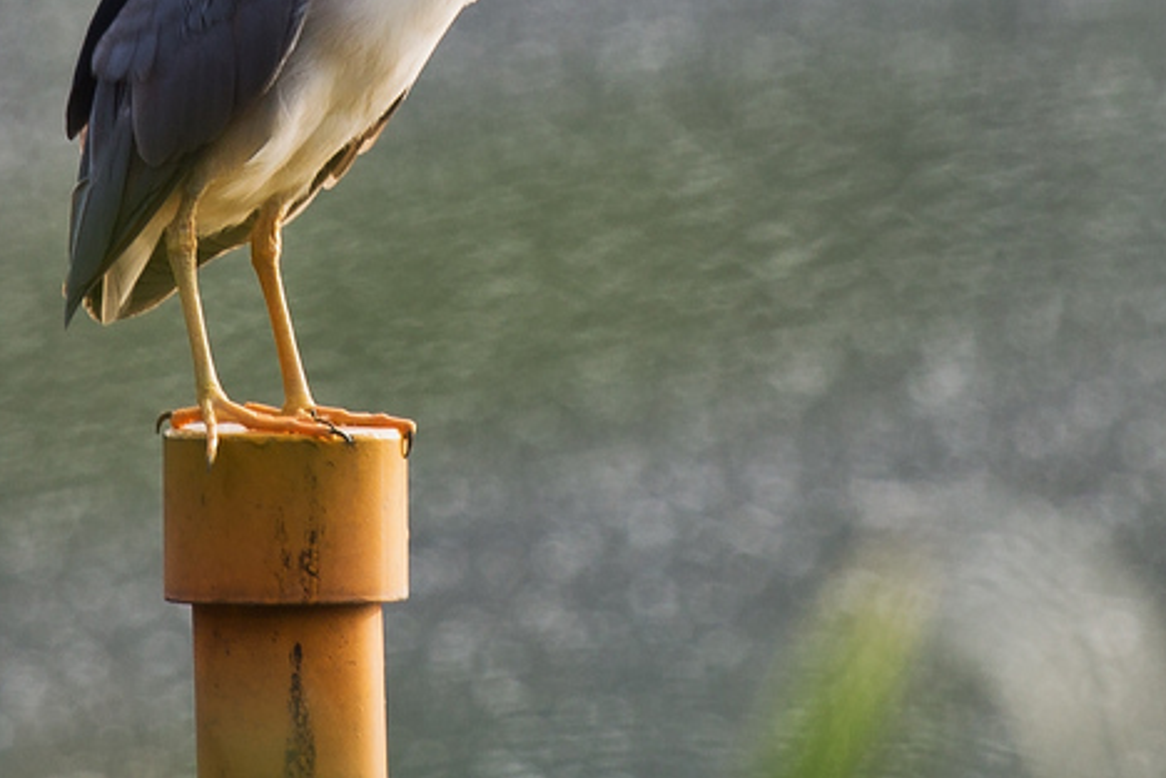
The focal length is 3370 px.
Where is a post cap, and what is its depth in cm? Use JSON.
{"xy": [287, 517], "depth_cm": 138.8}
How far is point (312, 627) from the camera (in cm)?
136.1
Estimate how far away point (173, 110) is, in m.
1.849
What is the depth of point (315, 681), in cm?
133.8
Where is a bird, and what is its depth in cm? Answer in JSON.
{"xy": [300, 11], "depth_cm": 186.1}
